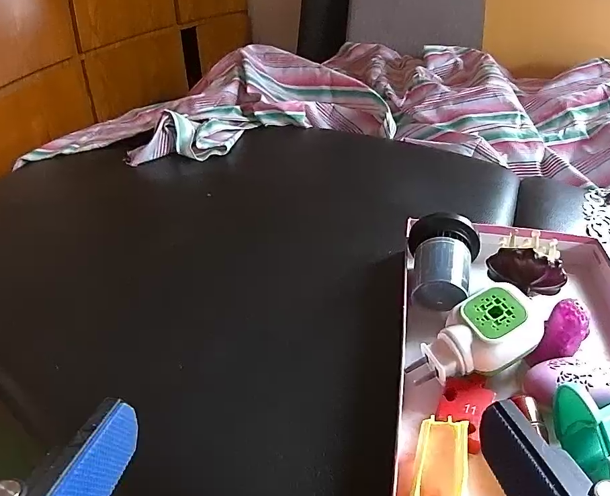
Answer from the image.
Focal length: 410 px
**Question:** Check whether the distance from the camera to the point at (545,50) is below 40 cm.
**Answer:** No.

**Question:** How far away does the point at (80,97) sit from the point where this was shot?
**Answer:** 87.5 cm.

**Question:** Depth to the point at (388,7), please.
**Answer:** 94.8 cm.

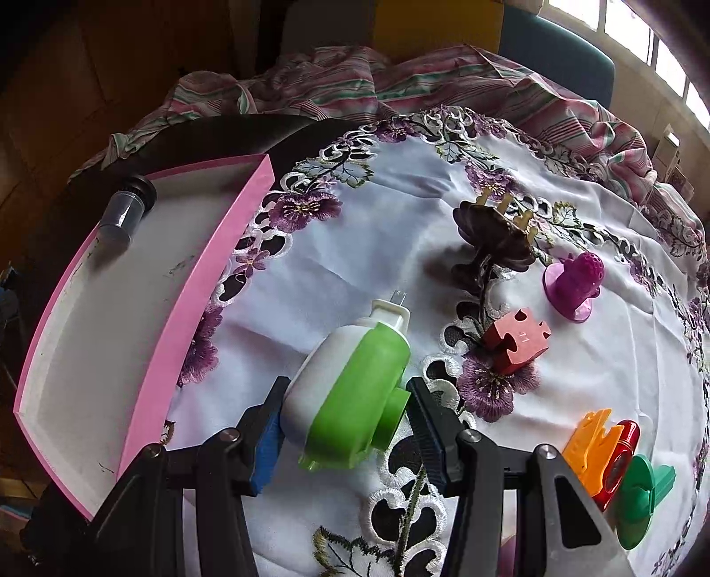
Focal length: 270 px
**Question:** Check whether the distance from the camera to the point at (418,148) is below 44 cm.
**Answer:** Yes.

**Question:** How far away does the point at (262,260) sit from the point where this was shot?
**Answer:** 18.1 cm.

**Question:** Depth to the point at (457,424), please.
**Answer:** 8.1 cm.

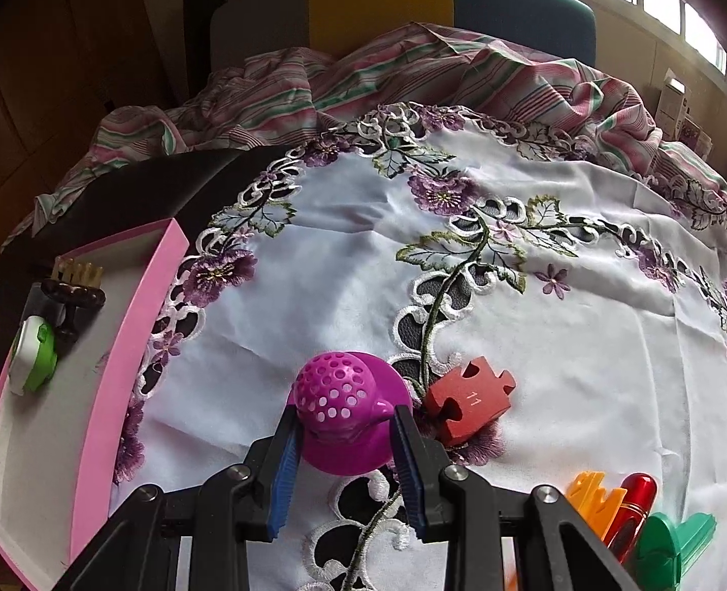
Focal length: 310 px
**Question:** Check whether the distance from the camera to the point at (448,237) is below 12 cm.
**Answer:** No.

**Question:** How far away does the point at (284,571) sit from the point where this was shot?
**Answer:** 9.6 cm.

**Question:** Depth to the point at (324,193), please.
**Answer:** 26.2 cm.

